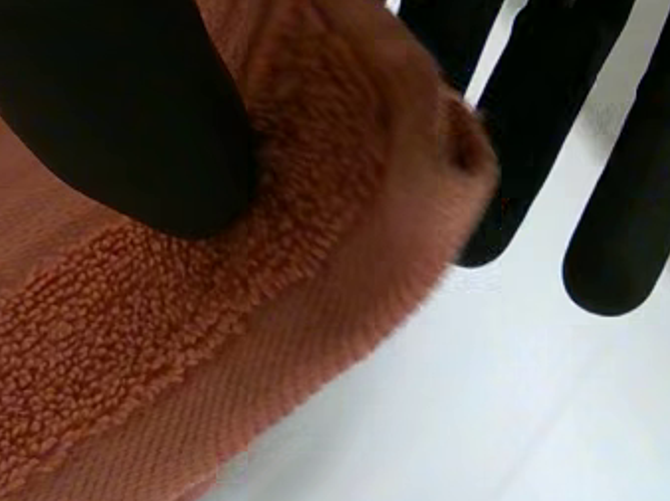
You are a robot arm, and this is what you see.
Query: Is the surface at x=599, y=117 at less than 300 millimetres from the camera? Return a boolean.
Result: false
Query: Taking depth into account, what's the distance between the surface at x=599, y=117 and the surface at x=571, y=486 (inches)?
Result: 12.4
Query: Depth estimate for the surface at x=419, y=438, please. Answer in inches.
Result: 14.3
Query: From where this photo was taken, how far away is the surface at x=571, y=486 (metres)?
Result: 0.427
